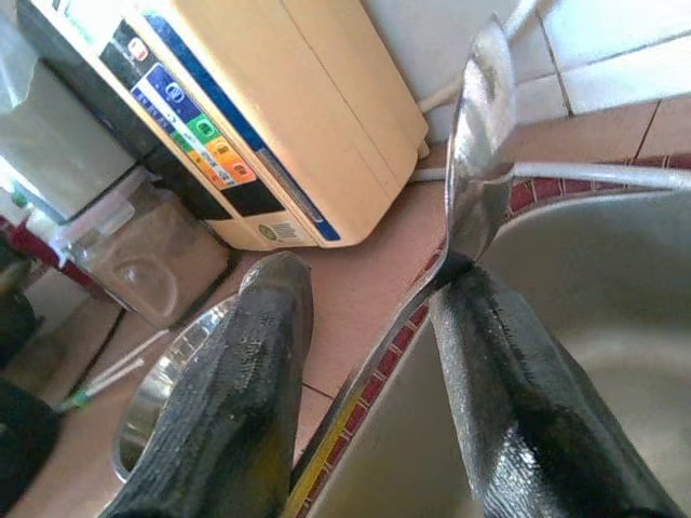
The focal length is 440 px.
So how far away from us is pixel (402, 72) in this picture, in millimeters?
About 389 millimeters.
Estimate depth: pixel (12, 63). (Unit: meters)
Estimated at 0.391 meters.
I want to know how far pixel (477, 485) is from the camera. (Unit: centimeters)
It's about 6.6 centimeters away.
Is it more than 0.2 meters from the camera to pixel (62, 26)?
yes
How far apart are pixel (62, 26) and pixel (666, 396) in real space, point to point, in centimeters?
50.5 centimeters
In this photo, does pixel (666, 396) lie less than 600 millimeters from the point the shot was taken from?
yes
